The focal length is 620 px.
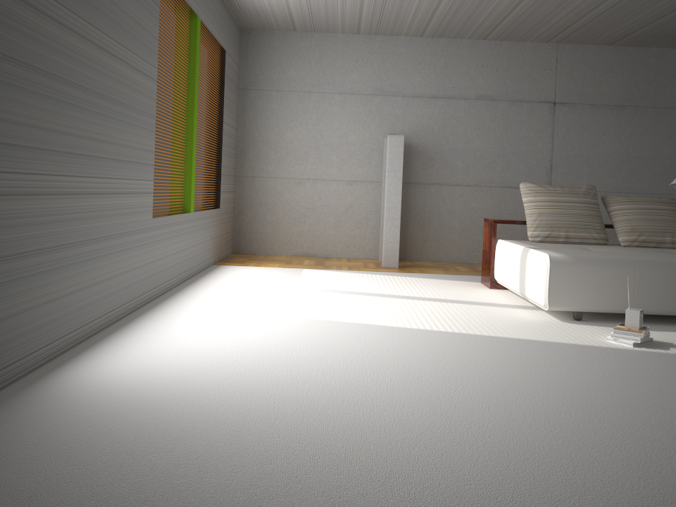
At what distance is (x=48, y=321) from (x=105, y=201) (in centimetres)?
95

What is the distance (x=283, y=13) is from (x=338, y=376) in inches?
226

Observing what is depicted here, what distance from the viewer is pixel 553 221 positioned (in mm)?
6083

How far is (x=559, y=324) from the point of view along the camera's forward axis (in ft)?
15.6

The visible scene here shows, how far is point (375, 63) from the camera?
8547mm

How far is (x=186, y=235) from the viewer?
6.03m

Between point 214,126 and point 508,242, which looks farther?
point 214,126

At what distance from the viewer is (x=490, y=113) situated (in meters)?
8.62

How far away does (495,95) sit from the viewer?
859 centimetres

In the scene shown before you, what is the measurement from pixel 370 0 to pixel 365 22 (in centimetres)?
96

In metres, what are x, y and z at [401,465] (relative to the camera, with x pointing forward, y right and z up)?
(2.22, 0.22, -0.73)

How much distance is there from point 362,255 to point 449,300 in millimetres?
3264

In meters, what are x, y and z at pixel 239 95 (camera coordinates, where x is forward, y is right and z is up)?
(8.60, -1.39, 2.21)

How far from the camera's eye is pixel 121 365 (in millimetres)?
3254

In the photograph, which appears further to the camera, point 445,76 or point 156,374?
point 445,76

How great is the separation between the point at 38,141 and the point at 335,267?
5006 millimetres

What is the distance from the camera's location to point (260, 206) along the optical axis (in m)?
8.75

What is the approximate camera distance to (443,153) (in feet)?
28.5

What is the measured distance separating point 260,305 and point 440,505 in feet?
10.7

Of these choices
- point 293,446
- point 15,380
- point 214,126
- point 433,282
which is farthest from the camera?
point 214,126

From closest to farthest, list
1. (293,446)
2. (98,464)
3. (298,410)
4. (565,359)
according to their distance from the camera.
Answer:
(98,464) < (293,446) < (298,410) < (565,359)

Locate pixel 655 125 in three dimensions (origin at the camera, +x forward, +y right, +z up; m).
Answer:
(8.64, 4.49, 1.80)
